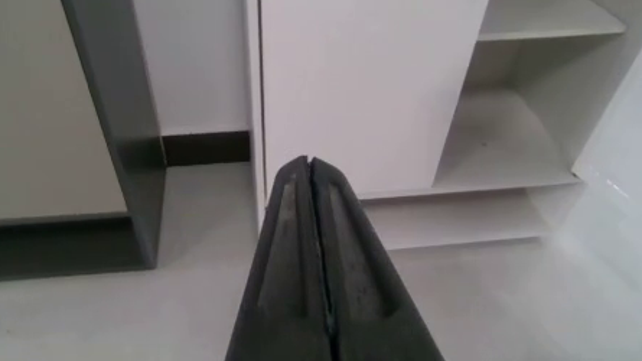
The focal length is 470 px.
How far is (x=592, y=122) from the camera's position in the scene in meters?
0.615

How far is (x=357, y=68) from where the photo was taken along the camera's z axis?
48.7 cm

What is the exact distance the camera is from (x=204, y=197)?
746 mm

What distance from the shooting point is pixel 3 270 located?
0.596 meters

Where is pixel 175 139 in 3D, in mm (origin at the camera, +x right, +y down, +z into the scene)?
(-244, -69, 767)

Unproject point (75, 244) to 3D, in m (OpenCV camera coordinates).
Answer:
(-0.345, 0.090, 0.627)

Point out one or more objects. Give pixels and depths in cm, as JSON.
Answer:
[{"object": "floor", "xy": [71, 347], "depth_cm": 55.2}]

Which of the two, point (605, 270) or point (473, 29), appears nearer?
point (473, 29)

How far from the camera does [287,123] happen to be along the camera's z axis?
20.33 inches

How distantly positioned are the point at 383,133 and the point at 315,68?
4.73 inches

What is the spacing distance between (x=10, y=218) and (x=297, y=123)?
369 millimetres

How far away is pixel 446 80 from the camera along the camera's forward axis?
1.701ft

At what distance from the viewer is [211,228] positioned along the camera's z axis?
70.2cm

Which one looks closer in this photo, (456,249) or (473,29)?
(473,29)

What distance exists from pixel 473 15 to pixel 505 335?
15.74 inches

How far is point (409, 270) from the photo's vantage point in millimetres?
685

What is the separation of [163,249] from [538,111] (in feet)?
1.942

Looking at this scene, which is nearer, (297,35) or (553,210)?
(297,35)
